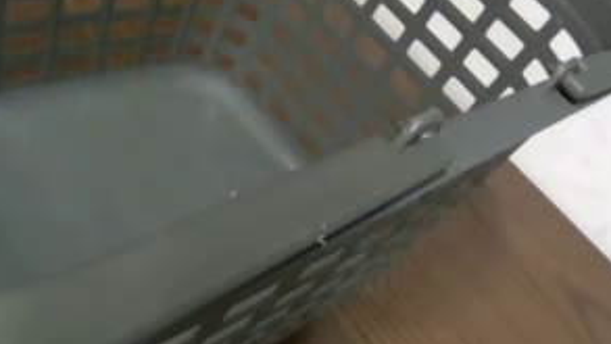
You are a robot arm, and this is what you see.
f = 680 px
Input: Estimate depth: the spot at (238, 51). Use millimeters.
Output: 533 millimeters
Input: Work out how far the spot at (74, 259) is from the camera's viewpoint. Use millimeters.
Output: 399 millimeters
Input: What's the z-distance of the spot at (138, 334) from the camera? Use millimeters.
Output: 118 millimeters
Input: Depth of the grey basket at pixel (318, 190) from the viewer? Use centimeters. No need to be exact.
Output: 15 centimeters
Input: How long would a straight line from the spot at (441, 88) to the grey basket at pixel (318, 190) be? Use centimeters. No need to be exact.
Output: 30 centimeters
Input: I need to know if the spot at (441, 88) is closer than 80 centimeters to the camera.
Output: yes
